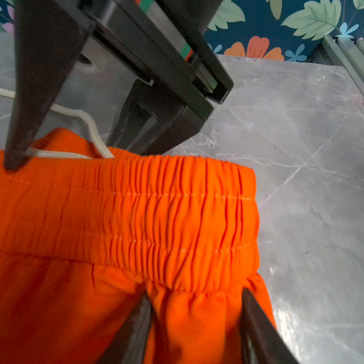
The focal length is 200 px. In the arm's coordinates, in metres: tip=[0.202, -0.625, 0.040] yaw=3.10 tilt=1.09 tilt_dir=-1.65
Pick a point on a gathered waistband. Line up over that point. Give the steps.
Gathered waistband: at (170, 214)
Where the gripper would land: (195, 301)
Offset right in the picture: about -0.012 m
Offset up in the picture: about 0.029 m
Picture right, in the arm's axes = (cos(yaw), sin(yaw)) = (cos(3.10), sin(3.10)) = (-0.999, 0.042)
Picture up, in the arm's axes = (-sin(yaw), cos(yaw)) = (-0.042, -0.999)
Move = offset right * picture right + offset up * picture up = -0.012 * (-0.999, 0.042) + 0.029 * (-0.042, -0.999) = (0.011, -0.029) m
New position = tip + move = (0.202, -0.625) + (0.011, -0.029) = (0.213, -0.654) m
Length of the move = sqrt(0.011^2 + (-0.029)^2) = 0.031 m
Lined up to begin with (within 0.02 m)? 0.031 >= 0.02, so no
